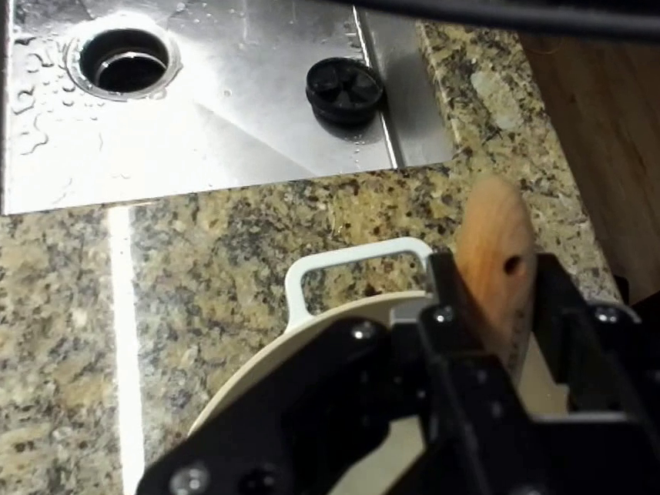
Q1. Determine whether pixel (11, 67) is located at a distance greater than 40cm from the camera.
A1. Yes.

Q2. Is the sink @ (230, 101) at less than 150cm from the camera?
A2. Yes.

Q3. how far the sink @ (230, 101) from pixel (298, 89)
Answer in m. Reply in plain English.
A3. Measured in 3D, the distance from the sink @ (230, 101) to pixel (298, 89) is 0.076m.

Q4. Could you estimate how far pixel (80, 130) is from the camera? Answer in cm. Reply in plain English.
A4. Measured from the camera, pixel (80, 130) is 60.5cm away.

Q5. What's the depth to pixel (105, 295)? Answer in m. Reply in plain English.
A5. The estimated depth of pixel (105, 295) from the camera is 0.379m.

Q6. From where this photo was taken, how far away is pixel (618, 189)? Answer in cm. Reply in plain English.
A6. The range from the camera to pixel (618, 189) is 145.1cm.

